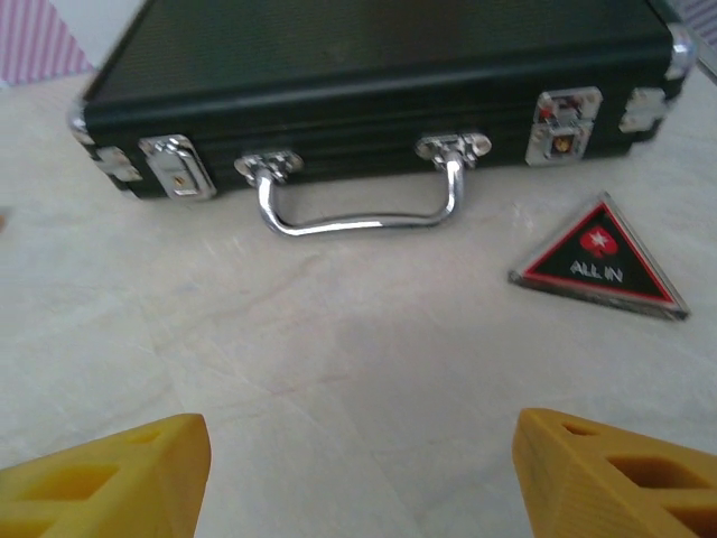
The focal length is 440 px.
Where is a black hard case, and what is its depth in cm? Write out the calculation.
Location: (371, 68)
Endpoints: (67, 118), (664, 118)
Span in the image = 664 - 67 = 597 px
Physical span ≈ 29.3 cm
Depth = focal length * physical span / span in the image = 440 * 29.3 / 597 = 21.6 cm
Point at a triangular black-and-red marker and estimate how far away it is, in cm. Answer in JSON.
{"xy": [599, 263], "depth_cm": 19.4}
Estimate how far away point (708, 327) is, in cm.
17.6
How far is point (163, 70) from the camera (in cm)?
22.9
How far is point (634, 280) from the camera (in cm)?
18.7
